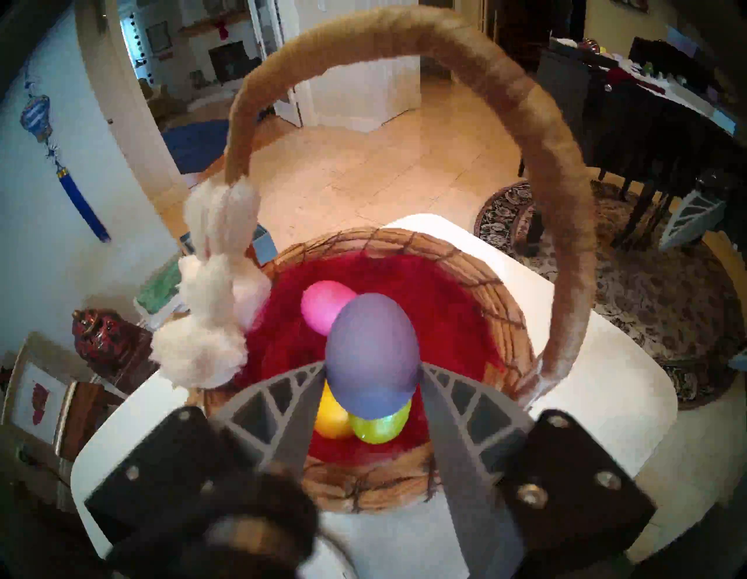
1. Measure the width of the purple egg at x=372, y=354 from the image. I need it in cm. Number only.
3.9
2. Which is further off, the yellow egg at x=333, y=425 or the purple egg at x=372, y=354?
yellow egg
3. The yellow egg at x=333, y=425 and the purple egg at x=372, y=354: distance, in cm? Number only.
8.4
